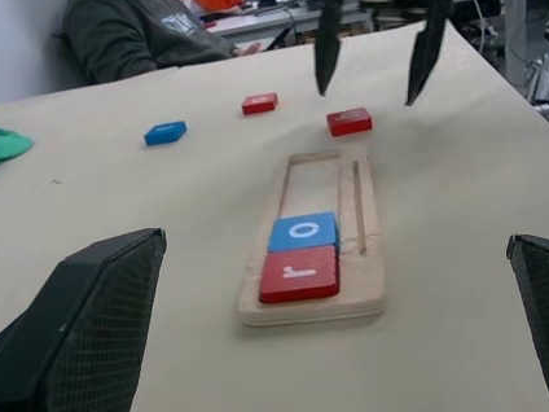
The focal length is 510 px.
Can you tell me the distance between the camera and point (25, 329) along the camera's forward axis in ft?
0.211

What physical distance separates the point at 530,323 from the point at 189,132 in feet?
1.302

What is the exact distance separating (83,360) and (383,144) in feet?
0.946

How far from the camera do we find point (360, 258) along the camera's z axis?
21.1 centimetres

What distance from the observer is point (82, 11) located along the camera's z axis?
101.1 centimetres

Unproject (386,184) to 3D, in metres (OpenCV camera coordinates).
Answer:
(0.062, -0.012, 0.281)

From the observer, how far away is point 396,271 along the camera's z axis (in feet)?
0.692

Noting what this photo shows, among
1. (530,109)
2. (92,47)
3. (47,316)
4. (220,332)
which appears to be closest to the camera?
(47,316)

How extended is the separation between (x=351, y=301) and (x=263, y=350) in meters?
0.037

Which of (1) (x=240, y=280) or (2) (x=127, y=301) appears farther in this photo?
(1) (x=240, y=280)

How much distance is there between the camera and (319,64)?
0.406 meters

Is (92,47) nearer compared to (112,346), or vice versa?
(112,346)

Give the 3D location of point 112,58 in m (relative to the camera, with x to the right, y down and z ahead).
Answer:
(-0.306, -0.278, 0.988)

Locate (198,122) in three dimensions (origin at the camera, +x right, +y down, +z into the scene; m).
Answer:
(-0.070, -0.078, 0.485)

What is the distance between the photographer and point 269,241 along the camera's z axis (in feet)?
0.755

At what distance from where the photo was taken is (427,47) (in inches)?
13.70

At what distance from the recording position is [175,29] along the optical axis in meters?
1.172

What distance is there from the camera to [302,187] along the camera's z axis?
0.959 ft

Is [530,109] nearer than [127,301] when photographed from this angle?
No

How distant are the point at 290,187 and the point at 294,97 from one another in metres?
0.207

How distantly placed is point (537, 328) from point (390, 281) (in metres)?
0.117

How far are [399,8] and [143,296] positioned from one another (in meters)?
0.316

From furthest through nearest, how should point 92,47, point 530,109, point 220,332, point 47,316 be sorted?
1. point 92,47
2. point 530,109
3. point 220,332
4. point 47,316
